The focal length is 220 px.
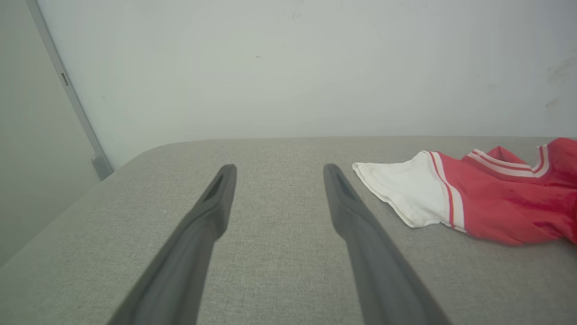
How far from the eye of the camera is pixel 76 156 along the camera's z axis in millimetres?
712

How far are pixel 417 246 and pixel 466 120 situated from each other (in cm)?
62.8

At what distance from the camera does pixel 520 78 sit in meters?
0.585

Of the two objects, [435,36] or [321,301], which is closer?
[321,301]

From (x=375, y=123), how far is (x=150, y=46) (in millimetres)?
698

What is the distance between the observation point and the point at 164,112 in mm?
716

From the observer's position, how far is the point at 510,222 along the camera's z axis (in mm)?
211

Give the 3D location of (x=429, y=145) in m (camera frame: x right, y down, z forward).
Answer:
(0.281, -0.018, 0.427)

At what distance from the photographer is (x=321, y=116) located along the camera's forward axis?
681 millimetres

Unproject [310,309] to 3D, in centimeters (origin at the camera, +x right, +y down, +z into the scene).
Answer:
(2.2, 13.5, 18.8)

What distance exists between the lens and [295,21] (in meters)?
0.565

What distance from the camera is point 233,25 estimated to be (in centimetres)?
58.0

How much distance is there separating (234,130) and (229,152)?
0.290 m

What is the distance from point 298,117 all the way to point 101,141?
72.7 cm

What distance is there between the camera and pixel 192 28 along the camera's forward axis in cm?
59.0

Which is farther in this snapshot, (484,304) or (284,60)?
(284,60)

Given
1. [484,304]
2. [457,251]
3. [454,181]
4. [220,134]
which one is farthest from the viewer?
[220,134]

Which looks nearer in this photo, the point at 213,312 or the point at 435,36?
the point at 213,312

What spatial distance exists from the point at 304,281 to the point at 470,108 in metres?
0.731

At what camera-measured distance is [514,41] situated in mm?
543

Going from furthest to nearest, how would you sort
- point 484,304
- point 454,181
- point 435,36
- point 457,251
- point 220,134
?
point 220,134 → point 435,36 → point 454,181 → point 457,251 → point 484,304

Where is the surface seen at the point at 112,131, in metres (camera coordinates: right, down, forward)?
(-0.615, -0.080, 0.766)

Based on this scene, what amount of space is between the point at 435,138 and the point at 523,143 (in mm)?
166
